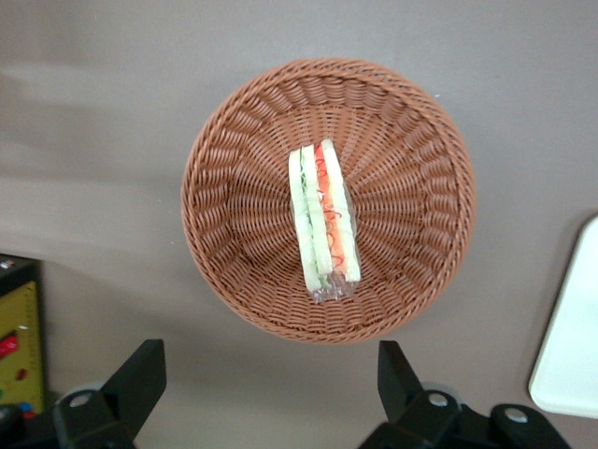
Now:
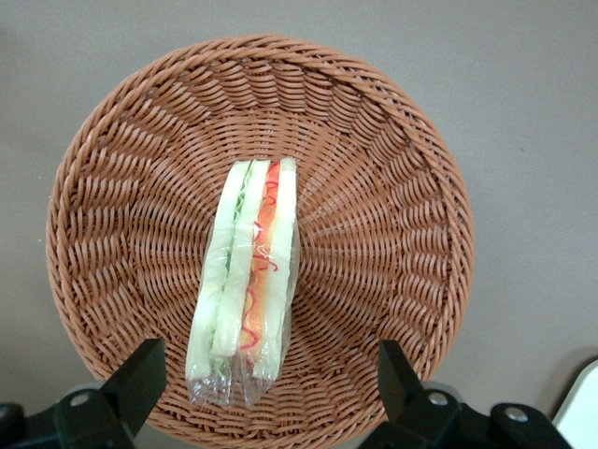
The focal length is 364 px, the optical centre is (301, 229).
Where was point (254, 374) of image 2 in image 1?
[347, 279]
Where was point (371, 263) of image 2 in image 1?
[402, 194]
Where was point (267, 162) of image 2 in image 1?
[311, 146]
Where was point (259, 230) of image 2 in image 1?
[322, 195]
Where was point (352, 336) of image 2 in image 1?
[402, 248]
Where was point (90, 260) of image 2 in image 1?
[214, 245]
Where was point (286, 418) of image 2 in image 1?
[371, 313]
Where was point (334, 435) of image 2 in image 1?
[406, 315]
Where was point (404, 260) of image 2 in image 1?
[425, 186]
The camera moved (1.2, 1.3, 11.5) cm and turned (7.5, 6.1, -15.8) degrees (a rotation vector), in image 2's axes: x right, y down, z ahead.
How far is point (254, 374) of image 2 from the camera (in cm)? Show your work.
Match in image 1: (347, 279)
Lens distortion: small
With the camera's turn undone = (347, 279) rotated by (-7.5, -6.1, 15.8) degrees = (287, 333)
Disparity in y = 333 - 374 = -41 px
Pixels from centre = 333 - 229 = 104 px
Depth = (focal length · move down - pixels from centre · move ahead) / disparity = (364 · 1.3 - 104 · 11.5) / (-41) = (473.2 - 1196) / (-41) = -722.8 / (-41) = 17.6 cm
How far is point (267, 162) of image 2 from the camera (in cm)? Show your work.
Match in image 1: (311, 146)
Lens distortion: small
With the camera's turn undone = (311, 146) rotated by (-7.5, -6.1, 15.8) degrees = (288, 195)
Disparity in y = 195 - 162 = 33 px
Pixels from centre = 195 - 229 = -34 px
Depth = (focal length · move down - pixels from centre · move ahead) / disparity = (364 · 1.3 - (-34) · 11.5) / 33 = (473.2 - (-391)) / 33 = 864.2 / 33 = 26.2 cm
